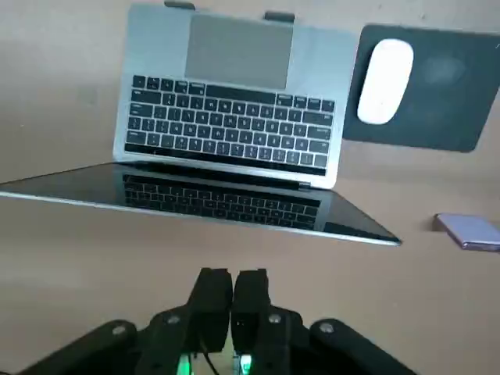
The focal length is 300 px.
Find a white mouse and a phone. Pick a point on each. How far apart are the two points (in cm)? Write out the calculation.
White mouse: at (384, 70), depth ≈ 41.2 cm
Phone: at (469, 231), depth ≈ 46.2 cm
Difference in the image plane ≈ 27.5 cm
Depth difference = 46.2 - 41.2 = 5.0 cm
Distance = sqrt(difference in the image plane^2 + depth difference^2) = sqrt(27.5^2 + 5.0^2) = 28.0 cm
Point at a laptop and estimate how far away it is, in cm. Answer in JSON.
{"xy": [234, 118], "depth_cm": 40.4}
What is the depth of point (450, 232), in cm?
46.7
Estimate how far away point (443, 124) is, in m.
0.46
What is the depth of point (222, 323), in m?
0.11
